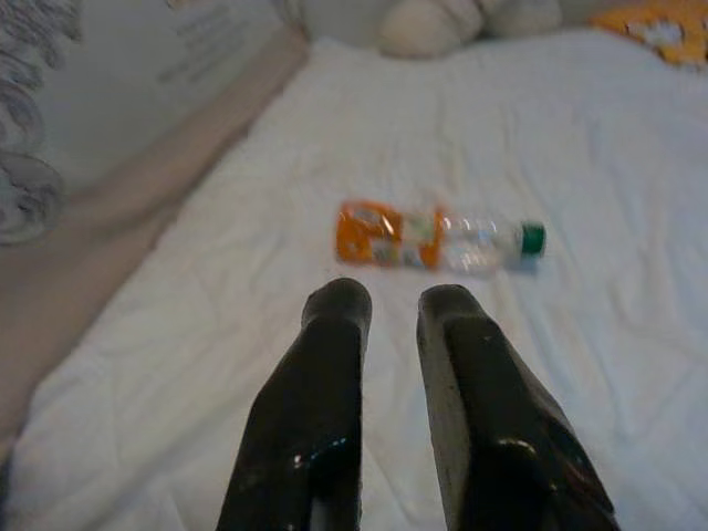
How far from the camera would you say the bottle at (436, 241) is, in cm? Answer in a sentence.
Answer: From the lens, the bottle at (436, 241) is about 40.2 centimeters away.
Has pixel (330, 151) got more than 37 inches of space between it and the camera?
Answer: No
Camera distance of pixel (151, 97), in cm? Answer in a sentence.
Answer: In camera coordinates, pixel (151, 97) has a depth of 55.5 centimeters.
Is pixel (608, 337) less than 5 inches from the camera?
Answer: No
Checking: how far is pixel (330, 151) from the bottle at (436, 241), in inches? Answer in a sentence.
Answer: The estimated distance from the bottle at (436, 241) to pixel (330, 151) is 12.2 inches.
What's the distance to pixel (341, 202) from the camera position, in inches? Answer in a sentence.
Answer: From the viewpoint of this photo, pixel (341, 202) is 20.9 inches away.
